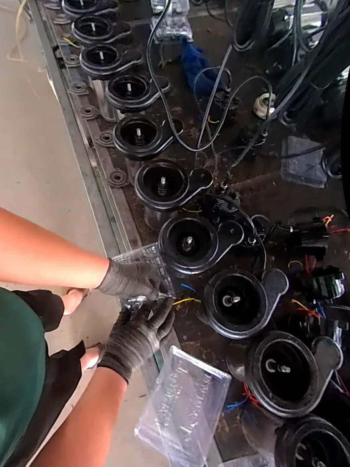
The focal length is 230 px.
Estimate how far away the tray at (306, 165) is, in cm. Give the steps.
Edge pixels: (304, 138), (304, 185)
Real size ≈ 15.8 cm
Size in pixels = 185 - 138 = 47 px
Depth = focal length · real size / size in pixels = 230 · 15.8 / 47 = 77.3 cm
